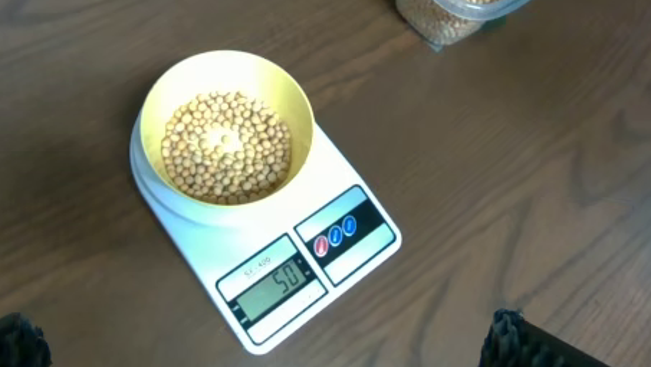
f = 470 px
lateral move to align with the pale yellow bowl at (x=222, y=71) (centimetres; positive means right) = -3.5
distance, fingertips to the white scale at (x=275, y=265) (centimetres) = 25.7
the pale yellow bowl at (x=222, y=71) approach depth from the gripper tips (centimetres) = 28.1
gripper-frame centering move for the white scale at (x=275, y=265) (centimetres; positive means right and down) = (0.5, 13.9)
